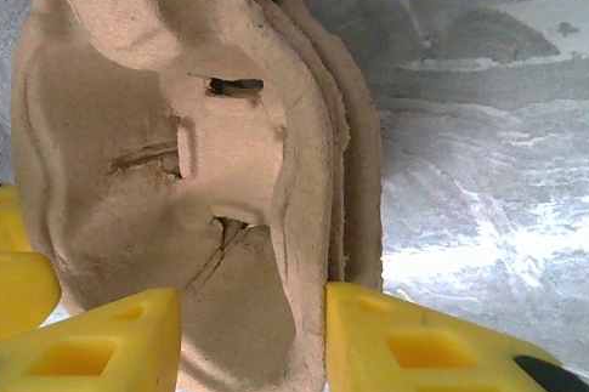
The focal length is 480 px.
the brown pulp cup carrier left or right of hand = Left.
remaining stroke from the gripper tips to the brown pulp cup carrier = 6.7 centimeters.
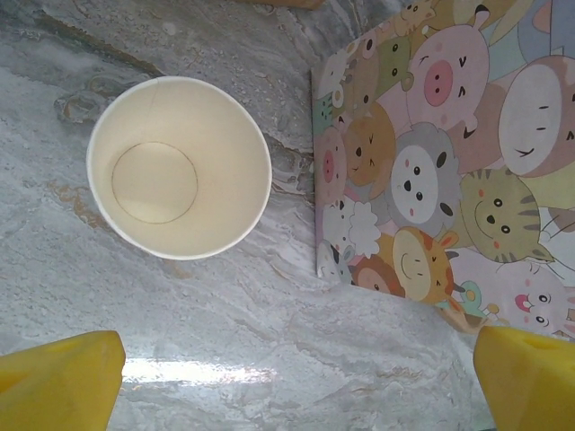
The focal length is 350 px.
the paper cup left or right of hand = Left.
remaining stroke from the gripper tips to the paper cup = 19.0 centimeters.
